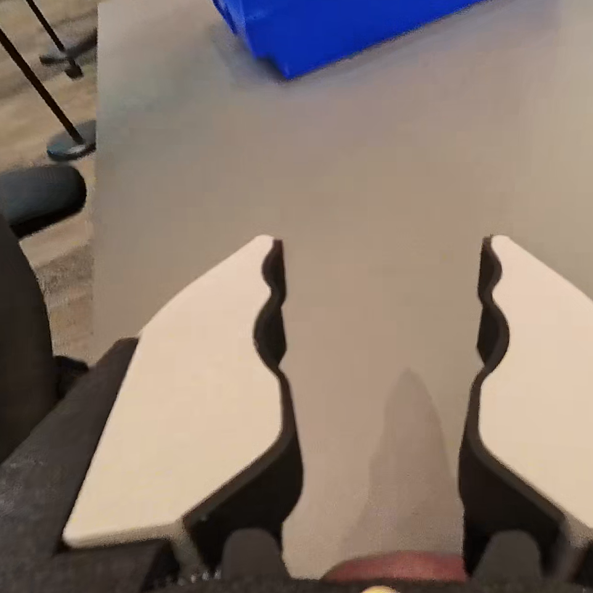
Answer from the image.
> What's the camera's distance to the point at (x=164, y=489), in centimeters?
7.1 cm
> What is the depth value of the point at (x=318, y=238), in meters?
0.279 m
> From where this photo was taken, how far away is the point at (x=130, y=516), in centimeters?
6.8 cm
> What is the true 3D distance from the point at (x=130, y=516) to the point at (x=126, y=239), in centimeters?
28.4 cm
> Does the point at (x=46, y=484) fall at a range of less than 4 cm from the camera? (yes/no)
no
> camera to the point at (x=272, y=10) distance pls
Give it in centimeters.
35.8 cm
